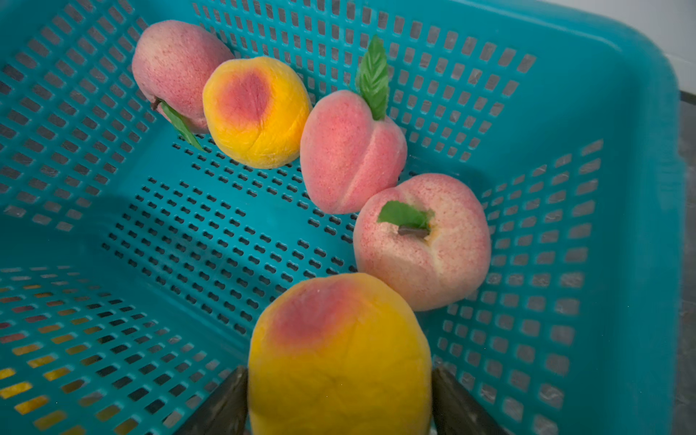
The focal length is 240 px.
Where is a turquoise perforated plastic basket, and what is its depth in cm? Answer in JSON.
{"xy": [621, 188], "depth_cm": 9.6}
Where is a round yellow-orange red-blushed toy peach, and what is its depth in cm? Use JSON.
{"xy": [339, 357], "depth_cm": 7.6}
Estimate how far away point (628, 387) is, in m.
0.074
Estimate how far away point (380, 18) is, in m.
0.147
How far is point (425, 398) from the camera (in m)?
0.081
